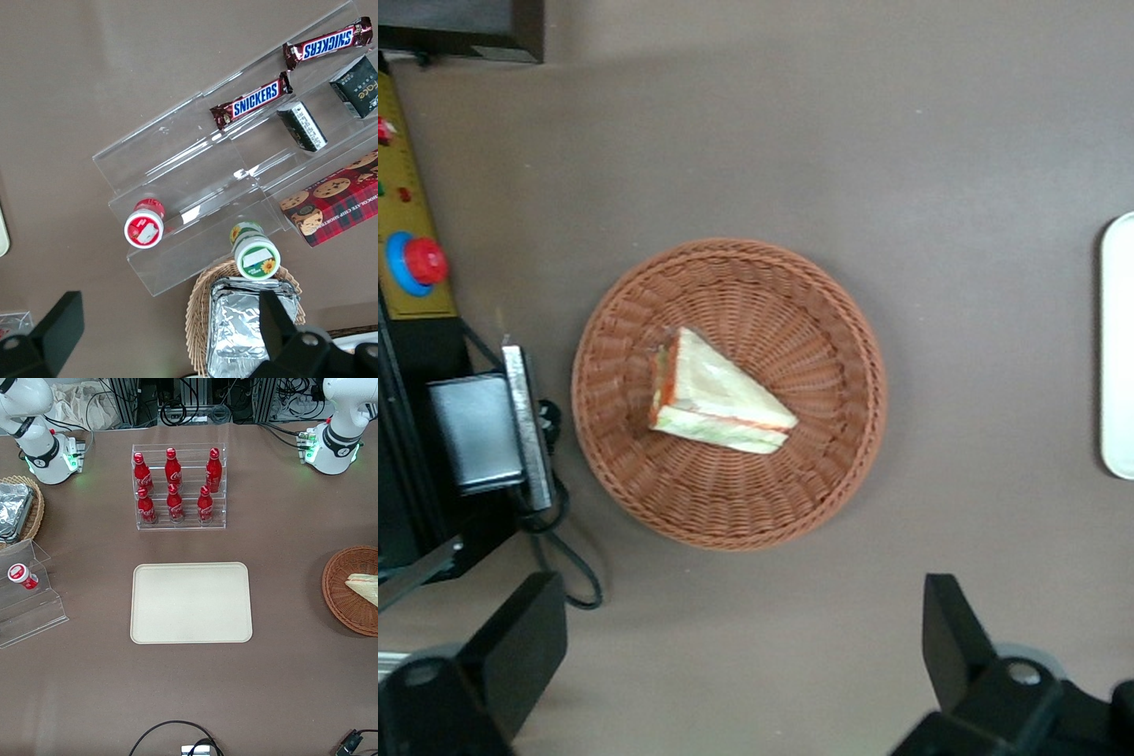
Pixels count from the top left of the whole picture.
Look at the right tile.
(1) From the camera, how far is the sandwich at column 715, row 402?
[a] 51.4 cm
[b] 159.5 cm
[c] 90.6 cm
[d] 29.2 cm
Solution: [a]
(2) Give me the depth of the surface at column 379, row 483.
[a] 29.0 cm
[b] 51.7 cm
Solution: [b]
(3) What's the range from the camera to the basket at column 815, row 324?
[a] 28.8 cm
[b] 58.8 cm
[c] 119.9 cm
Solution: [b]
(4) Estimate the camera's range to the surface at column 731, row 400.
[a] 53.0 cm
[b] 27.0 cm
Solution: [a]
